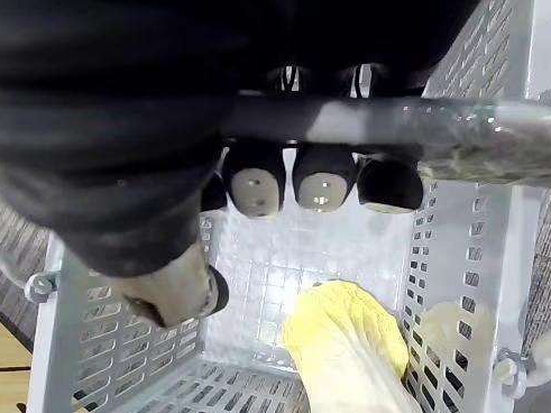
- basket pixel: [468, 259]
